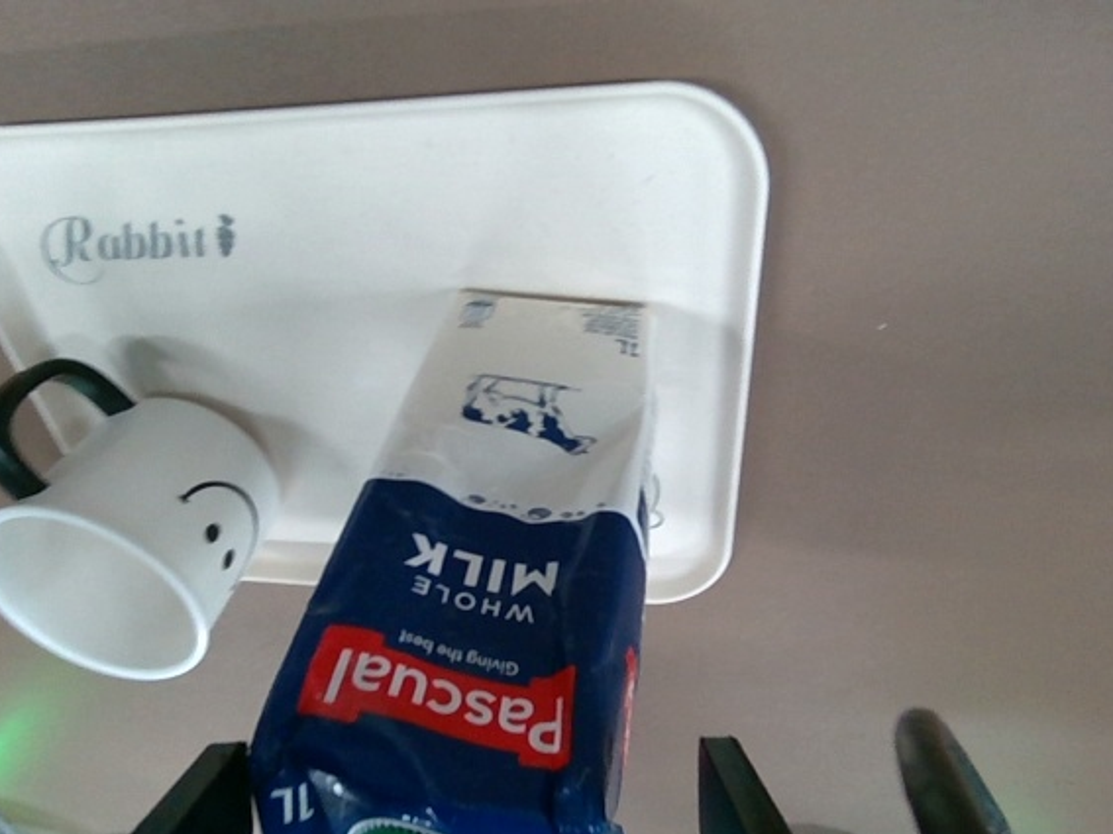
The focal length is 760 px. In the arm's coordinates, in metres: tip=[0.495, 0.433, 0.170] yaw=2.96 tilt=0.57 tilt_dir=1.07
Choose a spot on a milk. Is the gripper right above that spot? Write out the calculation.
Milk: pixel (503, 587)
Going straight down, the gripper lands at: (574, 365)
Error right in the image ≈ 0.001 m
Error up in the image ≈ 0.022 m, after correcting for the viewing angle (in raw pixels, the point is below the landing spot)
Image right, in the arm's axes = (cos(yaw), sin(yaw)) = (cos(2.96), sin(2.96)) = (-0.984, 0.181)
Image up, in the arm's axes = (-sin(yaw), cos(yaw)) = (-0.181, -0.984)
Move = error right × image right + error up × image up = 0.001 × (-0.984, 0.181) + 0.022 × (-0.181, -0.984) = (-0.005, -0.021) m
New position = tip + move = (0.495, 0.433) + (-0.005, -0.021) = (0.490, 0.412) m
Distance to move = √((-0.005)² + (-0.021)²) = 0.022 m
Lined up (within 0.02 m)? 0.022 ≥ 0.02, so no
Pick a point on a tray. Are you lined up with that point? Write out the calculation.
Tray: pixel (344, 236)
Going straight down, the gripper lands at: (574, 365)
Error right in the image ≈ -0.085 m
Error up in the image ≈ 0.048 m
Image right, in the arm's axes = (cos(yaw), sin(yaw)) = (cos(2.96), sin(2.96)) = (-0.984, 0.181)
Image up, in the arm's axes = (-sin(yaw), cos(yaw)) = (-0.181, -0.984)
Move = error right × image right + error up × image up = -0.085 × (-0.984, 0.181) + 0.048 × (-0.181, -0.984) = (0.075, -0.063) m
New position = tip + move = (0.495, 0.433) + (0.075, -0.063) = (0.570, 0.370) m
Distance to move = √(0.075² + (-0.063)²) = 0.098 m
Lined up (within 0.02 m)? 0.098 ≥ 0.02, so no
